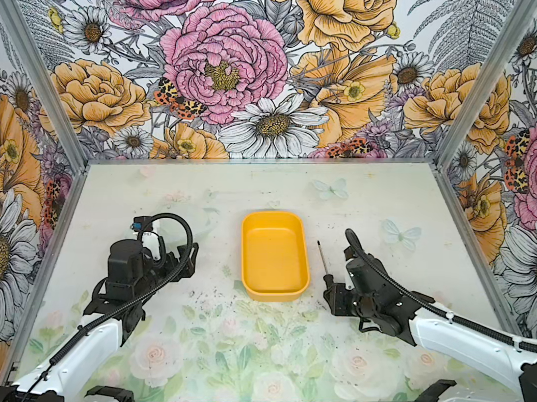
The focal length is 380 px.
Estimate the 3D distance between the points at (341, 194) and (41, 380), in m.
0.913
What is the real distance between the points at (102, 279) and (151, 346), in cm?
27.7
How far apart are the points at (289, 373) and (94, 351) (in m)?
0.452
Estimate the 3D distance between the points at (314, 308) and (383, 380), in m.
0.208
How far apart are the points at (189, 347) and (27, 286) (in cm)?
46.9
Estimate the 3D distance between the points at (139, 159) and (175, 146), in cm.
14.4
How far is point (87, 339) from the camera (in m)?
0.548
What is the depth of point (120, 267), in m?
0.653
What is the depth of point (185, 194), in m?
1.153
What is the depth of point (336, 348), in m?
0.862
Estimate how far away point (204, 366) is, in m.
0.834
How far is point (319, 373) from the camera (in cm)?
82.7
